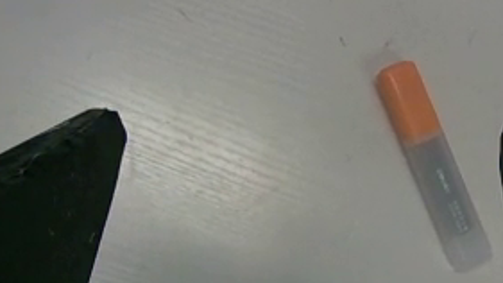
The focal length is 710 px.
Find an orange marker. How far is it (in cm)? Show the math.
Position in the image: (409, 104)
Edge pixels: (392, 64), (474, 265)
Span in the image = sqrt((474 - 392)^2 + (265 - 64)^2) = 217 px
Physical span: about 11.9 cm
Distance from the camera = focal length * physical span / span in the image = 710 * 11.9 / 217 = 38.9 cm
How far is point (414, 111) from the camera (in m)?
0.384
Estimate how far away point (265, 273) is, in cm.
36.5
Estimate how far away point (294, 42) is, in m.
0.397
